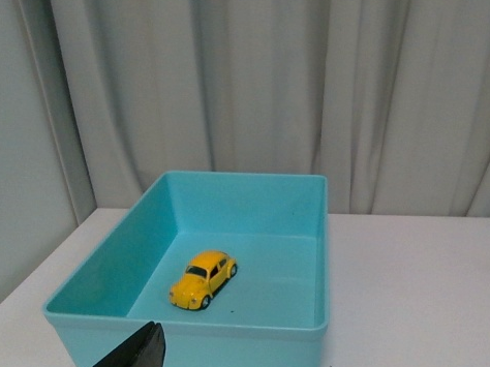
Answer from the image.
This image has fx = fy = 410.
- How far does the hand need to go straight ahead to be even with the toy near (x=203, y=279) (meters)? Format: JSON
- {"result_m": 0.311}
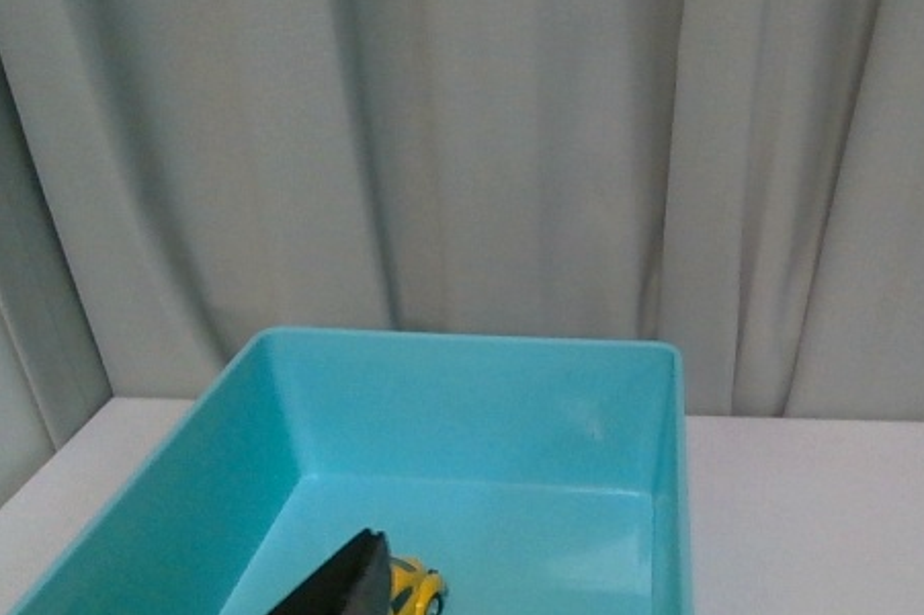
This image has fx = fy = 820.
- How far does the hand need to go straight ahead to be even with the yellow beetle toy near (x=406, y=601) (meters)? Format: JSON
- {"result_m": 0.199}
